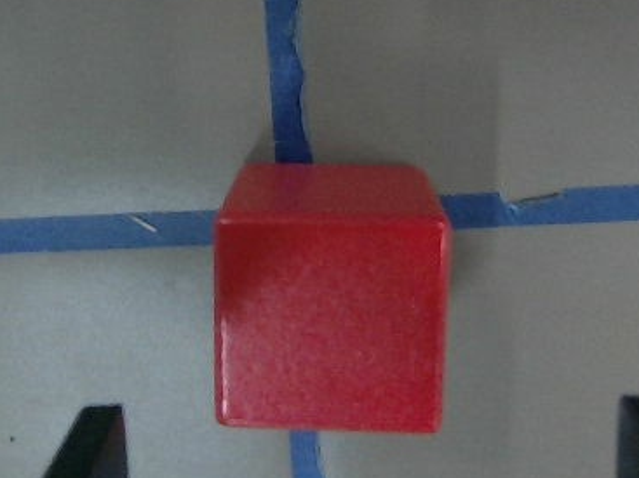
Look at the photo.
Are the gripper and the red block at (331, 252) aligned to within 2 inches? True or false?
True.

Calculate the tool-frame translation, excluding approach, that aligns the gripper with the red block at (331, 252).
0.3 inches left / 1.2 inches up.

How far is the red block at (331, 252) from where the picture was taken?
6.5 inches.

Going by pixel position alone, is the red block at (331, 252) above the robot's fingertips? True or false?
True.

